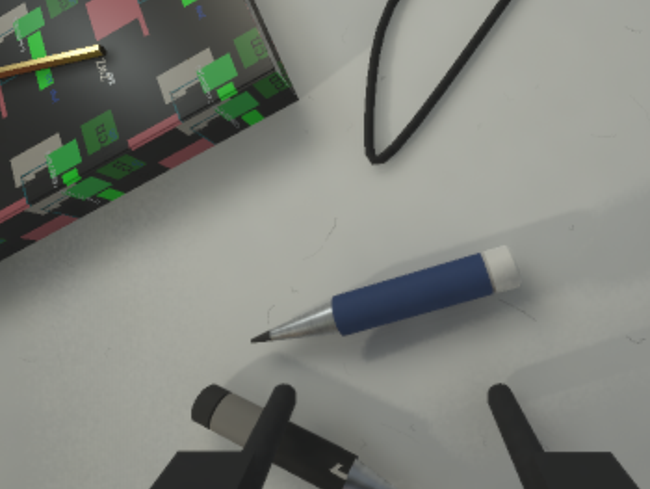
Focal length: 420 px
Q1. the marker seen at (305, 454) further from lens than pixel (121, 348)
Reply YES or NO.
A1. NO.

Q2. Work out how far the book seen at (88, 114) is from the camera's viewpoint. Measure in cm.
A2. 17.2cm.

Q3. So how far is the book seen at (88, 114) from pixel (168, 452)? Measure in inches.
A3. 5.1in.

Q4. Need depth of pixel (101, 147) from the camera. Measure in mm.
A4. 168mm.

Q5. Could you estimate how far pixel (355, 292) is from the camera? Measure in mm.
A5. 139mm.

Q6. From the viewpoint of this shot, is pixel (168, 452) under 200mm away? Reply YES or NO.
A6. YES.

